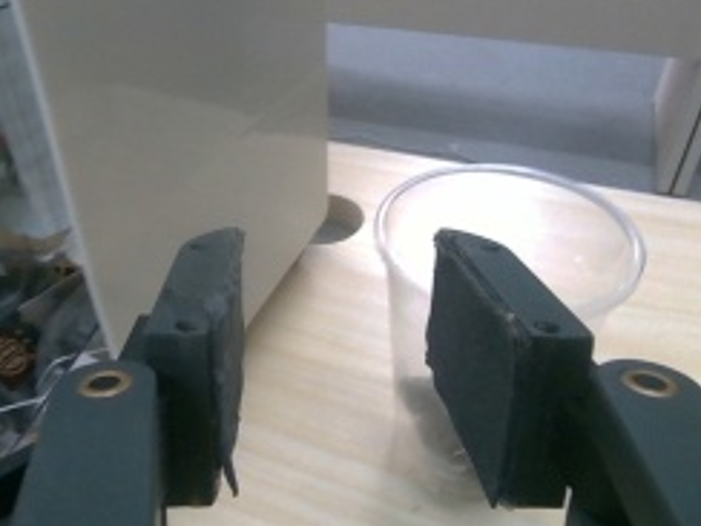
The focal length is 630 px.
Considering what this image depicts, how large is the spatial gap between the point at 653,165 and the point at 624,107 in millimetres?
329

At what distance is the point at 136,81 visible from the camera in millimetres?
143

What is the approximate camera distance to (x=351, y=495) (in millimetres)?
216

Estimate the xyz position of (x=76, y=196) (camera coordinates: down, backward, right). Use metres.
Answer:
(-0.015, -0.133, -0.061)

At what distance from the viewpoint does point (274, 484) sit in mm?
218

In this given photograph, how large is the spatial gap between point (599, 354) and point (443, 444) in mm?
95

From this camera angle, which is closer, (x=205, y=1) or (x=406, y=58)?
(x=205, y=1)

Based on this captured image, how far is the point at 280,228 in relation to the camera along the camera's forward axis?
25.5 cm

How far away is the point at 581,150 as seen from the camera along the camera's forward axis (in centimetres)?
170.4

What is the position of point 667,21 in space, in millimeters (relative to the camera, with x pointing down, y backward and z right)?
(-490, -1315, 636)

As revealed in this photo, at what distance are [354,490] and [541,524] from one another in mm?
60

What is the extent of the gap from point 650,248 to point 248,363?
208 mm

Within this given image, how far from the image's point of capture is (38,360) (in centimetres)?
18.3

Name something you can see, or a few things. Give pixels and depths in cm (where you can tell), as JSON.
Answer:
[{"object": "white housing", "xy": [159, 64], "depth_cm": 15.1}, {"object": "clear plastic cup", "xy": [535, 217]}]

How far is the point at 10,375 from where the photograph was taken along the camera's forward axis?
178 millimetres

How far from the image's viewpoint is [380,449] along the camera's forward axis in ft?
0.757

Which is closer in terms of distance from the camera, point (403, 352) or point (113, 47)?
point (113, 47)

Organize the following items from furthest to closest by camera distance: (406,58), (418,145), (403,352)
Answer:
1. (406,58)
2. (418,145)
3. (403,352)
